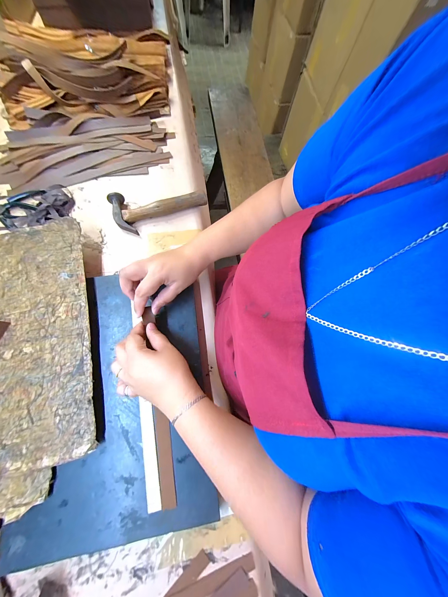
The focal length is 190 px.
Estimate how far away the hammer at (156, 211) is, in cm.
42.5
